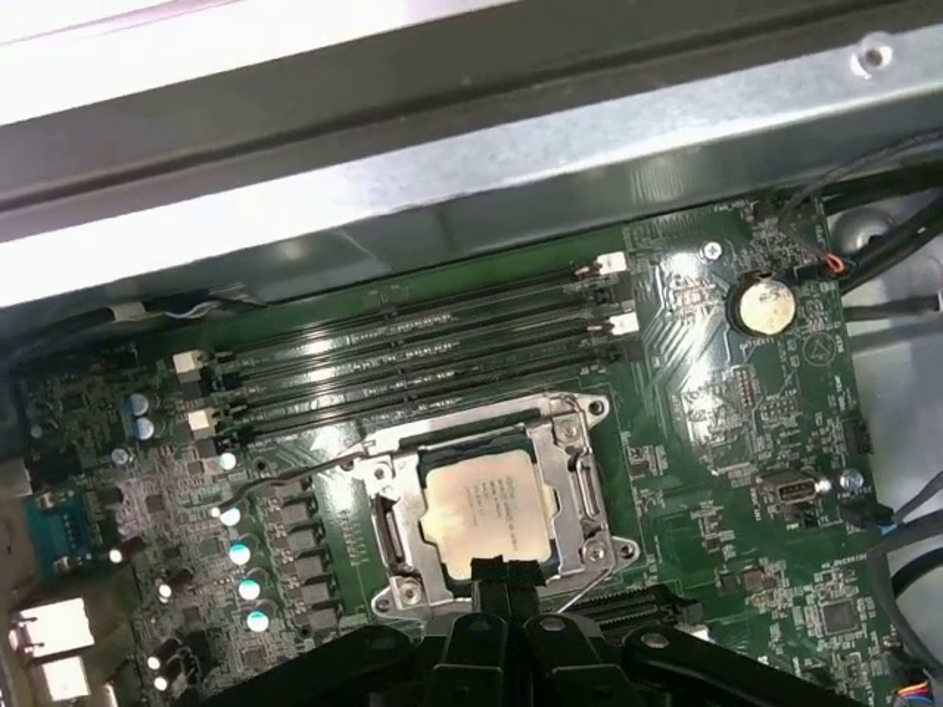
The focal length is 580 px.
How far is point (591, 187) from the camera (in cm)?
13.8
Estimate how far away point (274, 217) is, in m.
0.065
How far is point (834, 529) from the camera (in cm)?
22.2
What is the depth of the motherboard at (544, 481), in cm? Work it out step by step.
True size: about 31.1 cm
Edges: (34, 541), (869, 444)
Size in pixels = sqrt((869 - 34)^2 + (541 - 444)^2) = 841 px
Depth = focal length * true size / size in pixels = 580 * 31.1 / 841 = 21.4 cm
